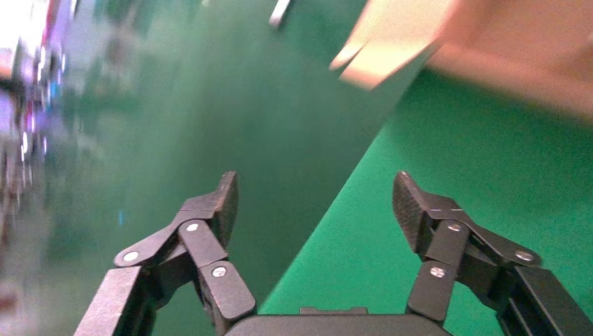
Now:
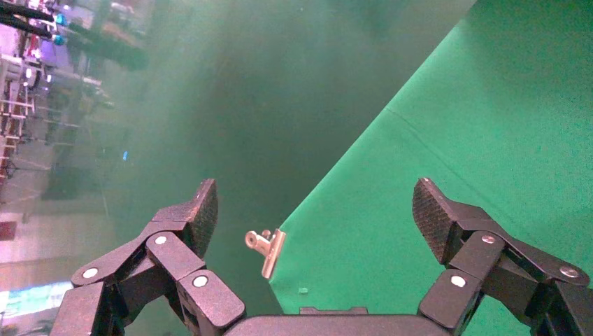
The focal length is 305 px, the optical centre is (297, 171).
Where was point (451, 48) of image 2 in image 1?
[378, 148]
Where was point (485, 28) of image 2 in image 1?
[404, 131]
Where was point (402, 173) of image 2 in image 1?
[353, 269]
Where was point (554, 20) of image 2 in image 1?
[458, 127]
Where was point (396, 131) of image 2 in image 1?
[342, 226]
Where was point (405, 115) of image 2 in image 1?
[348, 211]
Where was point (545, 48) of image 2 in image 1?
[455, 152]
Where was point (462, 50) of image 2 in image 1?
[388, 151]
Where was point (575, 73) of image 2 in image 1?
[484, 177]
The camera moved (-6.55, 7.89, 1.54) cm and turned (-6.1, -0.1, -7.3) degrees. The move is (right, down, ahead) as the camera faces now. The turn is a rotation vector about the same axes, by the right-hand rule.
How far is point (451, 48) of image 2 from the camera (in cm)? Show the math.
Same point in image 1: (378, 148)
Lens distortion: small
Without the rotation = (378, 148) rotated by (6.1, 0.1, 7.3) degrees = (384, 126)
Shift in y = 126 - 48 = 78 px
Pixels from centre = 126 - 171 = -45 px
Depth = (focal length * move down - pixels from centre * move ahead) / shift = (305 * 7.89 - (-45) * 1.54) / 78 = (2406.45 - (-69.3)) / 78 = 2475.75 / 78 = 31.7 cm
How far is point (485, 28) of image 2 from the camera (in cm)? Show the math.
Same point in image 1: (404, 131)
Lens distortion: small
Without the rotation = (404, 131) rotated by (6.1, 0.1, 7.3) degrees = (413, 112)
Shift in y = 112 - 28 = 84 px
Pixels from centre = 112 - 171 = -59 px
Depth = (focal length * move down - pixels from centre * move ahead) / shift = (305 * 7.89 - (-59) * 1.54) / 84 = (2406.45 - (-90.86)) / 84 = 2497.31 / 84 = 29.7 cm
